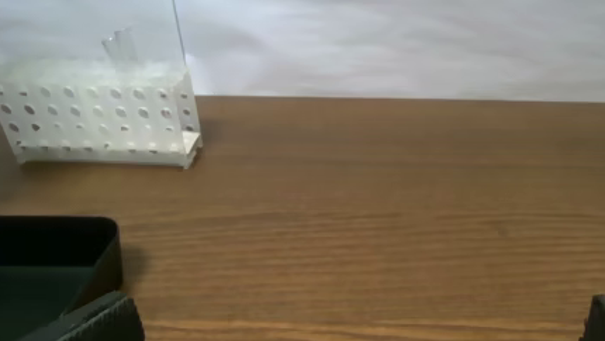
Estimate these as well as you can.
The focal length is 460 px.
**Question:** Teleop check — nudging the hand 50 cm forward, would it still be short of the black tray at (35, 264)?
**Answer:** No

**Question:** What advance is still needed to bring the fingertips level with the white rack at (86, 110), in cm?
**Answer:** Approx. 34.2 cm

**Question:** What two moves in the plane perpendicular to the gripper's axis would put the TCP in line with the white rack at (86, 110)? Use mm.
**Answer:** Left 271 mm and down 77 mm

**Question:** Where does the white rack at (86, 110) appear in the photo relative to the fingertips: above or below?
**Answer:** Above

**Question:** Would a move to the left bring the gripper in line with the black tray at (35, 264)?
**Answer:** Yes

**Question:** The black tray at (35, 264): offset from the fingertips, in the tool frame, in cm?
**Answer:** Left 24.6 cm, down 14.3 cm and forward 19.2 cm

